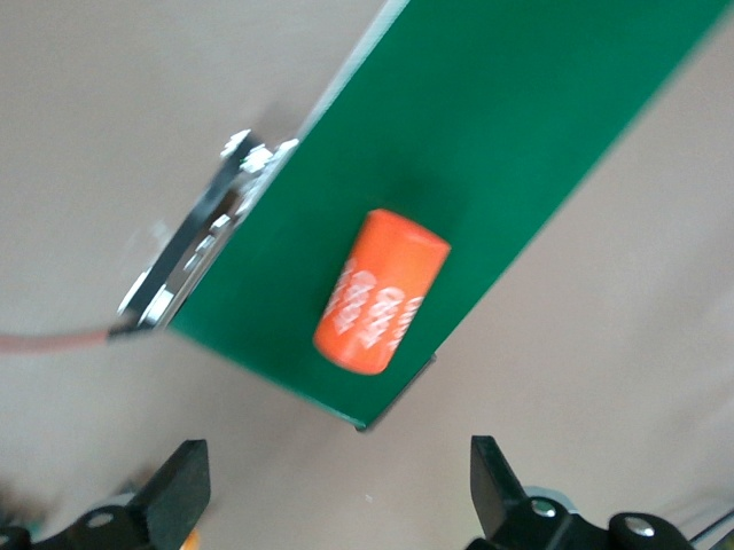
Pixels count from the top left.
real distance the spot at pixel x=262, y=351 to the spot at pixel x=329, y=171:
0.12 m
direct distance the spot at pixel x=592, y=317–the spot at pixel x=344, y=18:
0.32 m
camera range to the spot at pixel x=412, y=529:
0.46 m
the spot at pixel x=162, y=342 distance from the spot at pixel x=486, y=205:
0.25 m
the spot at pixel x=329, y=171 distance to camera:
0.24 m
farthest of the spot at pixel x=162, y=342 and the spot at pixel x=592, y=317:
the spot at pixel x=592, y=317
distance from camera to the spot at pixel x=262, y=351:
0.28 m
